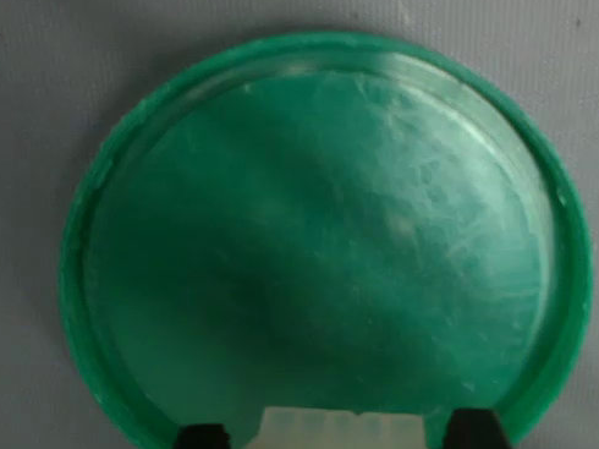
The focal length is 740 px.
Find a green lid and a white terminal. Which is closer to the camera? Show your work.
Green lid: at (329, 250), depth ~ 12.7 cm
White terminal: at (335, 438), depth ~ 10.0 cm
Comparison: 10.0 < 12.7
Closer: white terminal
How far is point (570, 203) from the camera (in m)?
0.123
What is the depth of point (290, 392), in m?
0.135
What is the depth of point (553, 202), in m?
0.124
